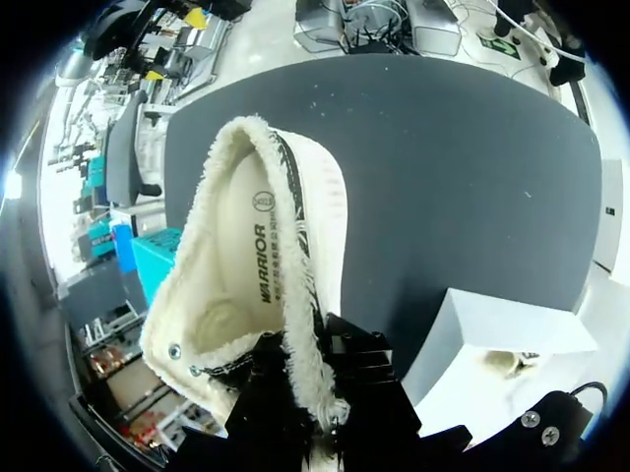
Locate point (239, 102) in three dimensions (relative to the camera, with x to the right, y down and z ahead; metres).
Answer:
(-0.176, -0.304, 0.354)

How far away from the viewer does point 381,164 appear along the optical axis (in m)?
0.288

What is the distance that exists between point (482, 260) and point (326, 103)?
360mm

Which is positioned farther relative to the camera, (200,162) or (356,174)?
(200,162)

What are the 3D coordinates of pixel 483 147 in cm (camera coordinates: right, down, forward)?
(24.3, -14.2, 21.4)

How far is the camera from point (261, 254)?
0.370ft

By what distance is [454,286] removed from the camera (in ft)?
0.940

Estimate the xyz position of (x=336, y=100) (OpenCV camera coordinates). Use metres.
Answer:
(0.025, -0.232, 0.284)

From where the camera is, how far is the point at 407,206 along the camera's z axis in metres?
0.290

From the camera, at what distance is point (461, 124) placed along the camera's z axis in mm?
220

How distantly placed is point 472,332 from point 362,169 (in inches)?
10.80

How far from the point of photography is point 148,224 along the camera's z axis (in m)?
1.021

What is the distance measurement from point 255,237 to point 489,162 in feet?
1.076

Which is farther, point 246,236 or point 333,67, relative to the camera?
point 333,67

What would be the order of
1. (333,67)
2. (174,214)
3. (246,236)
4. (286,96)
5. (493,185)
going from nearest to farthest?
(246,236), (493,185), (333,67), (286,96), (174,214)

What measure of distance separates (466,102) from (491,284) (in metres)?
0.295

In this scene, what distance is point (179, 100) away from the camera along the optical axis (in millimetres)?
1409

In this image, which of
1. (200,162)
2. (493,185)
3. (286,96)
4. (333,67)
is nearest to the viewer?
(493,185)

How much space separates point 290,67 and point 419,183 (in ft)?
1.057

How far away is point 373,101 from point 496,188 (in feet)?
0.761

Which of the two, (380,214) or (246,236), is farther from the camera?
(380,214)

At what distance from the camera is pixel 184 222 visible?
52.6cm

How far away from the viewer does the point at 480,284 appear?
26.5 cm
